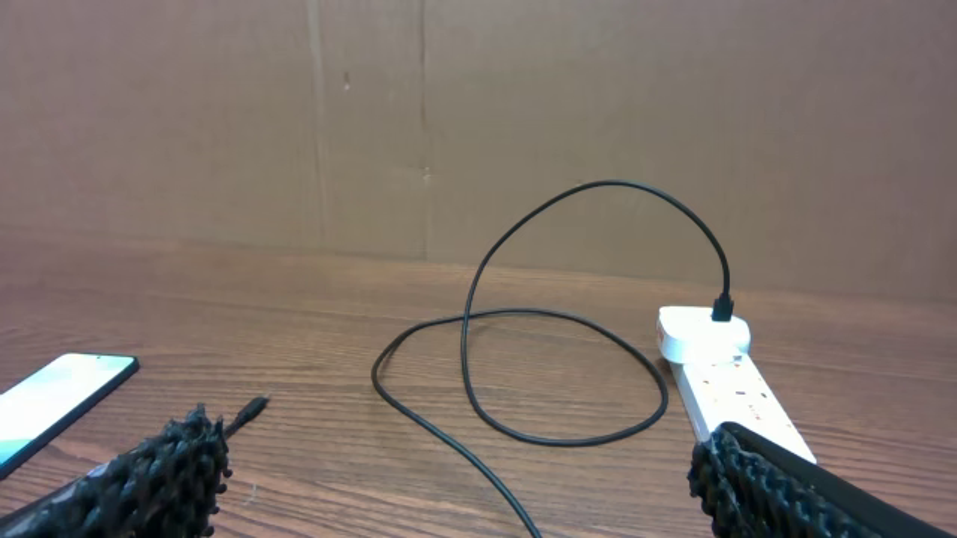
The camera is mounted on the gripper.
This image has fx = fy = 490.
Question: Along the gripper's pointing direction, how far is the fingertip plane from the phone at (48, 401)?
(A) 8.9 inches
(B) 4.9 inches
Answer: A

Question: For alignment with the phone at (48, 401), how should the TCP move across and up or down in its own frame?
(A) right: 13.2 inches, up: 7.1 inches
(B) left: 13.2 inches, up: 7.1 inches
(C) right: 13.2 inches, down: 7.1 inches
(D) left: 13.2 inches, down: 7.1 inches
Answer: D

